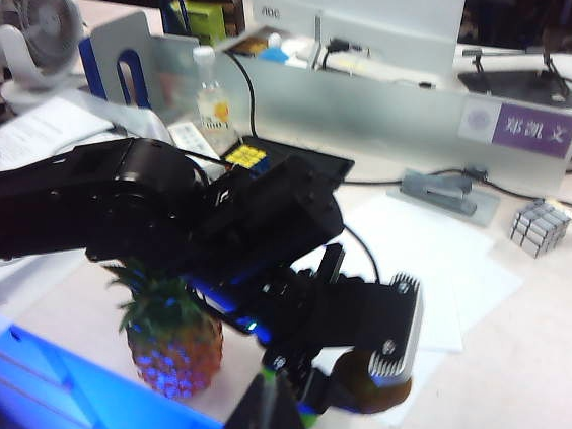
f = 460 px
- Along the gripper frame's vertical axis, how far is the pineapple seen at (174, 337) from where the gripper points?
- down by 29.5 cm
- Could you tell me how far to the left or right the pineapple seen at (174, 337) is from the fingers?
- left by 14.1 cm
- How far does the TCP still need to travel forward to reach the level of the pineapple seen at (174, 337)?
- approx. 27.6 cm
